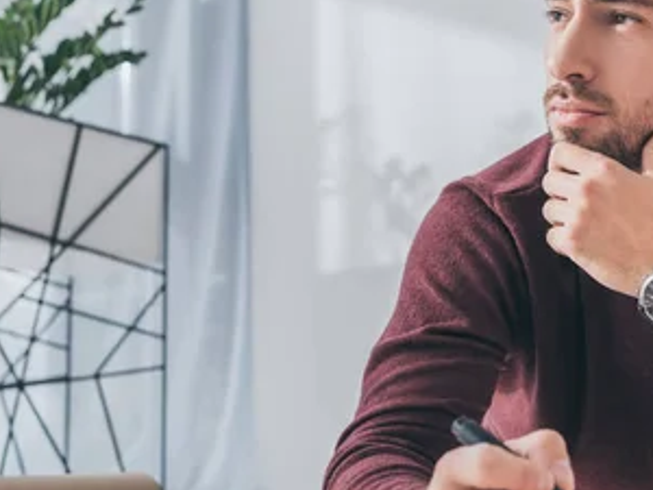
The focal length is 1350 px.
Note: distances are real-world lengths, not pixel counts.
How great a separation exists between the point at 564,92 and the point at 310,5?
190 centimetres

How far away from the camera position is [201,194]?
9.82 ft

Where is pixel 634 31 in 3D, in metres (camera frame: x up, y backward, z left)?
(0.18, -1.10, -0.26)

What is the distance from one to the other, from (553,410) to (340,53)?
178 cm

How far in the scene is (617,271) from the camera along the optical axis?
94 cm

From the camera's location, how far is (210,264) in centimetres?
294

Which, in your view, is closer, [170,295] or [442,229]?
[442,229]

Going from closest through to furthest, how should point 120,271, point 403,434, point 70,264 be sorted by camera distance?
point 403,434 < point 70,264 < point 120,271

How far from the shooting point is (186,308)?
2966 mm

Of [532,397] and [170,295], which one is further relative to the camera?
[170,295]

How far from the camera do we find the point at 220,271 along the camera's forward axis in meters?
2.95

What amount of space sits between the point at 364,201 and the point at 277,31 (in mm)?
482

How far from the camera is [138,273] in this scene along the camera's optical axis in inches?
113

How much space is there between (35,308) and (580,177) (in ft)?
6.44

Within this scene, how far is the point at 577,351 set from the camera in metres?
1.17

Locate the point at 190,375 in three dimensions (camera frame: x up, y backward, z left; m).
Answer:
(-0.28, -2.94, 0.29)

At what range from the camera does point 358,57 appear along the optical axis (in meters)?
2.83

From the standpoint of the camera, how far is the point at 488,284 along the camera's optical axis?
1119mm

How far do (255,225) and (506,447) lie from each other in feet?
7.43

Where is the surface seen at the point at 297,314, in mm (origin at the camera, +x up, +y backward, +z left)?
(-147, -2862, 61)

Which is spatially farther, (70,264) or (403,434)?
(70,264)

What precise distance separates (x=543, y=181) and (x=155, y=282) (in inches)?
74.6

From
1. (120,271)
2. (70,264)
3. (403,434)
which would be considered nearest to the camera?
(403,434)
